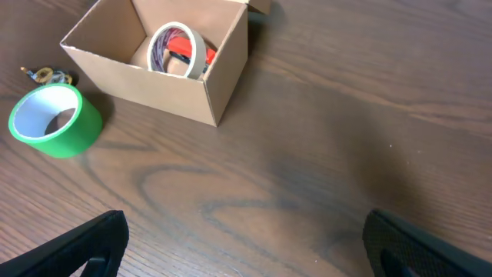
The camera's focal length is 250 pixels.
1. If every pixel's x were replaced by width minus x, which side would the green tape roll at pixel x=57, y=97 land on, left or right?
right
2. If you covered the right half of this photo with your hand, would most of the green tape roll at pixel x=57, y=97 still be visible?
yes
